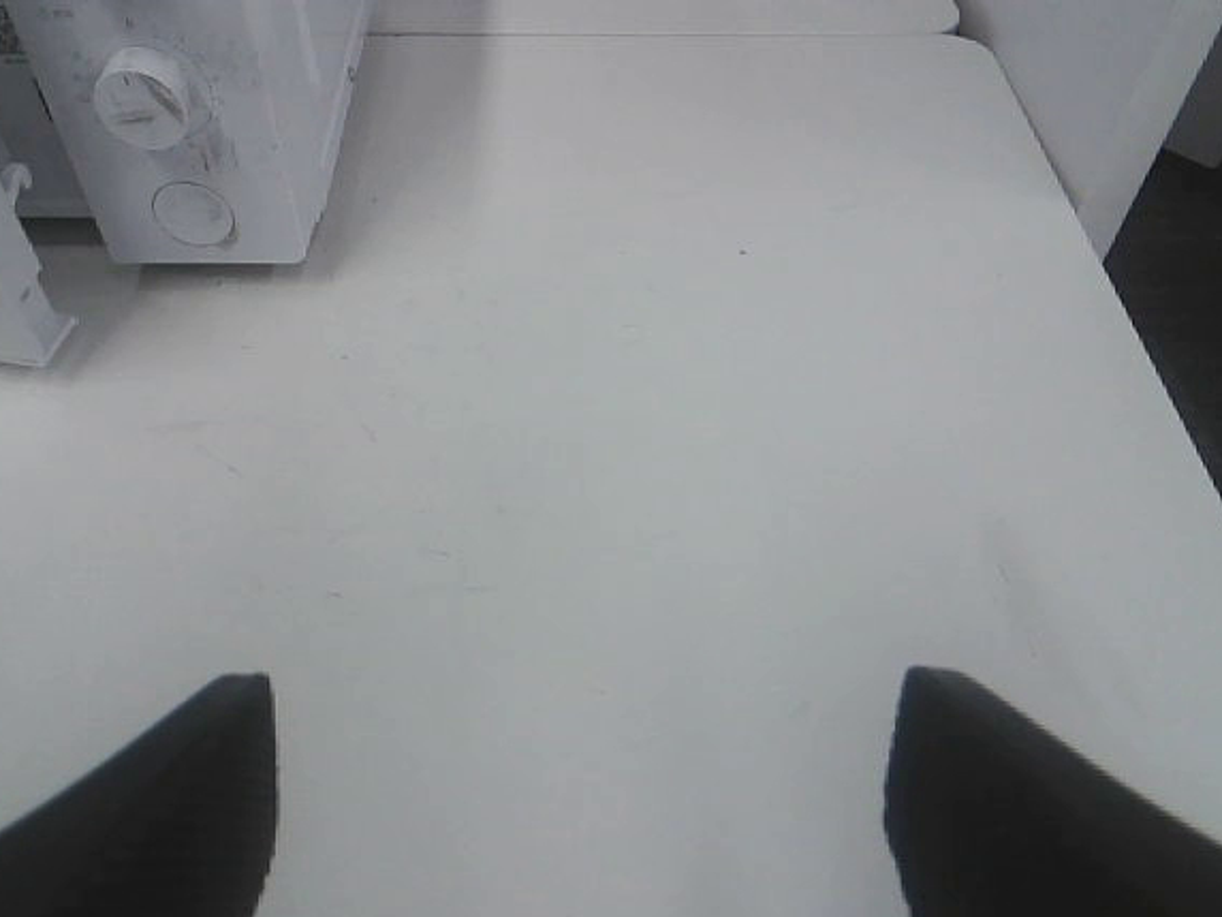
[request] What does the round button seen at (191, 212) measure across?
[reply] approx. 3.5 centimeters
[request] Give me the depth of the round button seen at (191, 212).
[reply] approx. 48.9 centimeters
